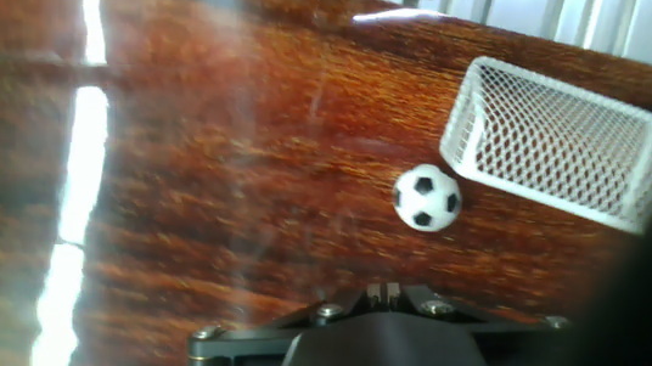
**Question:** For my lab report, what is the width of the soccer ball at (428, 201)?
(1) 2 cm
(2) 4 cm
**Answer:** (2)

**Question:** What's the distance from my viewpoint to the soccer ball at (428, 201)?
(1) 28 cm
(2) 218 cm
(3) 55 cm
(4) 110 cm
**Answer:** (1)

